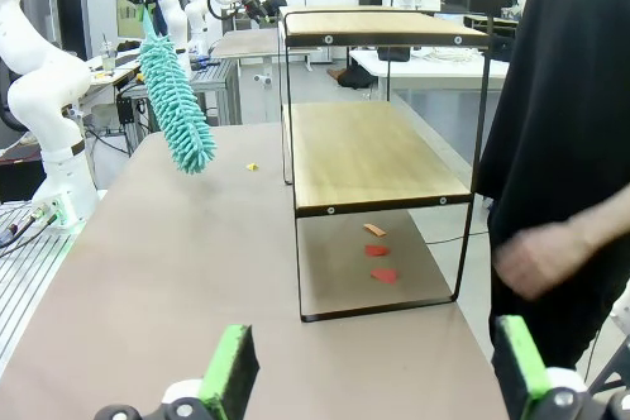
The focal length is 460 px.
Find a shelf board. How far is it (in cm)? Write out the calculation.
Pixel: (363, 160)
Edge pixels: (294, 161), (434, 152)
Span in pixels = sqrt((434 - 294)^2 + (161 - 152)^2) = 140 px
True span ≈ 18.8 cm
Distance from the camera = focal length * true span / span in pixels = 460 * 18.8 / 140 = 61.8 cm
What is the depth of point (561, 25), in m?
0.524
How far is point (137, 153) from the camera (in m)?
1.160
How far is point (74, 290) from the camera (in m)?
0.624
